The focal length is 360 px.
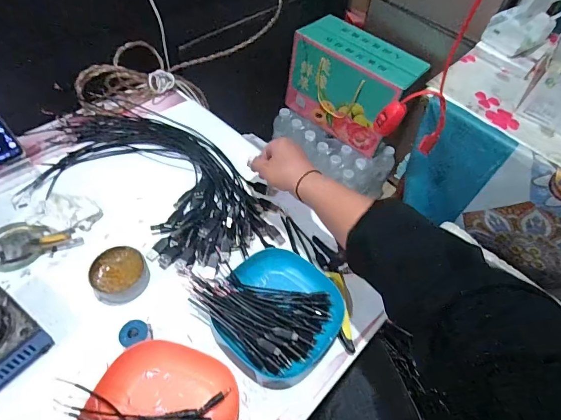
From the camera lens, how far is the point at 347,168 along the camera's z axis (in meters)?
0.998

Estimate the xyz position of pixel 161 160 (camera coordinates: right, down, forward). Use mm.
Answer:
(-187, -78, 576)

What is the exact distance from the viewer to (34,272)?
1.499 feet

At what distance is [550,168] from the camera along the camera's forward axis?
2.061 feet

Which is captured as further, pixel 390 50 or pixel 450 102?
pixel 390 50

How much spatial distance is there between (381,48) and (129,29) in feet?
1.968

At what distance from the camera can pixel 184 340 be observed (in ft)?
1.377

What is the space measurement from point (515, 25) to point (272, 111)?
2.128ft

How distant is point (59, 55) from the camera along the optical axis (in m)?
0.584

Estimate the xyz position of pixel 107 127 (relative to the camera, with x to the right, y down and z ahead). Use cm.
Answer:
(-28.4, -13.6, 60.4)

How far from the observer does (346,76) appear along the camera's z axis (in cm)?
89.7

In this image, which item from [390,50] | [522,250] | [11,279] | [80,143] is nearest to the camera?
[11,279]

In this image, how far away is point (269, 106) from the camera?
1122 millimetres

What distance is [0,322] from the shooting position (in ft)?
1.209

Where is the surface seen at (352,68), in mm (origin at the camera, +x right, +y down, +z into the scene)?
(175, -345, 876)

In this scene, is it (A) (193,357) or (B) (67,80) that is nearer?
(A) (193,357)

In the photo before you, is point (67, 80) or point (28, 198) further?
point (67, 80)

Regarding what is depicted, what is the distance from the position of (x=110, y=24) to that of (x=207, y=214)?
14.74 inches

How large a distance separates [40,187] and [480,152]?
0.750m

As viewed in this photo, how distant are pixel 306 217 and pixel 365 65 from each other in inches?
20.42

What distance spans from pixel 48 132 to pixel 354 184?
721 mm

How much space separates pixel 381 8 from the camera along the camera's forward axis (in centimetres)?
94.0

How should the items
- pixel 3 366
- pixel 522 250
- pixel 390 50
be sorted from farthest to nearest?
pixel 390 50, pixel 522 250, pixel 3 366
